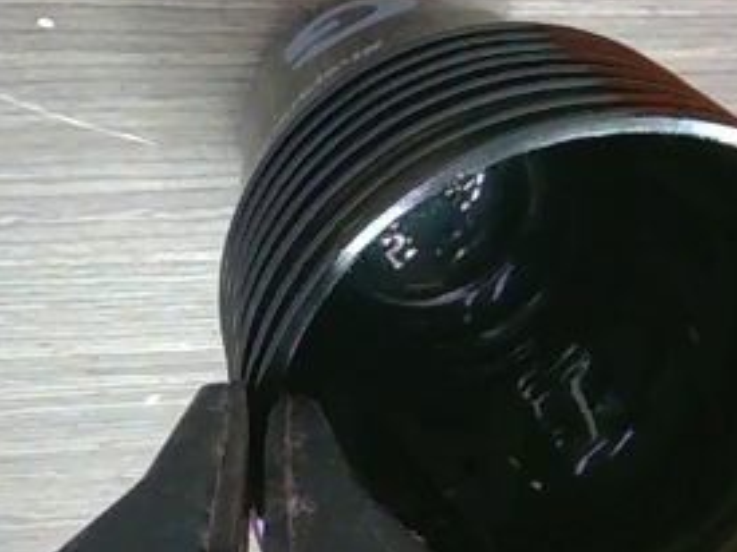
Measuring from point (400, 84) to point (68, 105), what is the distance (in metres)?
0.126

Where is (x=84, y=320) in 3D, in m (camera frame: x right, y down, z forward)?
(-0.071, 0.011, 0.285)

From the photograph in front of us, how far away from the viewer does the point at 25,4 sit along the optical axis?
0.247 m

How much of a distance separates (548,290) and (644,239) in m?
0.019

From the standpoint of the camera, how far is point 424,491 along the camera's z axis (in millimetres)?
183

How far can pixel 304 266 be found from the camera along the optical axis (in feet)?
0.452

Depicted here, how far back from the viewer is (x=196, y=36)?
259 millimetres

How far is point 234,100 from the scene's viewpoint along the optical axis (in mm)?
268

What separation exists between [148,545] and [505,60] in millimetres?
89

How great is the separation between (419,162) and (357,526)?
54 millimetres

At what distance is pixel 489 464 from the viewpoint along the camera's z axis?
187 mm

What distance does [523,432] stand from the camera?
190 millimetres

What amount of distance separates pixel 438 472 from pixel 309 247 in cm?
6.1

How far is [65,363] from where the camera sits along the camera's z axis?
0.289m

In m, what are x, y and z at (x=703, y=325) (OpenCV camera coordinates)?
(0.052, 0.008, 0.188)

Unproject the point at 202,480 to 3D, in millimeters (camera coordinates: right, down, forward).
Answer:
(-16, 19, 106)

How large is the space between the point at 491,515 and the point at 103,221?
13.5 centimetres

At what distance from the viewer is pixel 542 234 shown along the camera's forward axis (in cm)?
20.9
